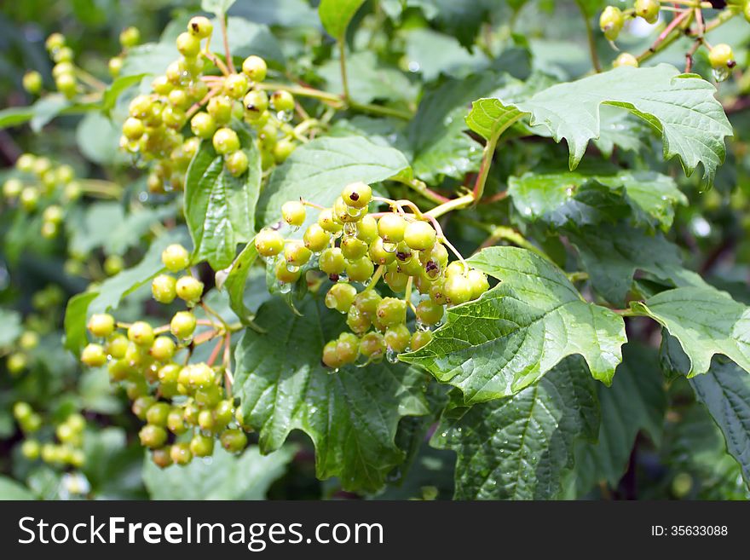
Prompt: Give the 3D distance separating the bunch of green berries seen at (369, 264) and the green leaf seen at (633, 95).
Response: 9.3 centimeters

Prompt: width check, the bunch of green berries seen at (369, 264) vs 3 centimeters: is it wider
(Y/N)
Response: Y

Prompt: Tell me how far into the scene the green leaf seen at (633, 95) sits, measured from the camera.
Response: 32.6 centimeters

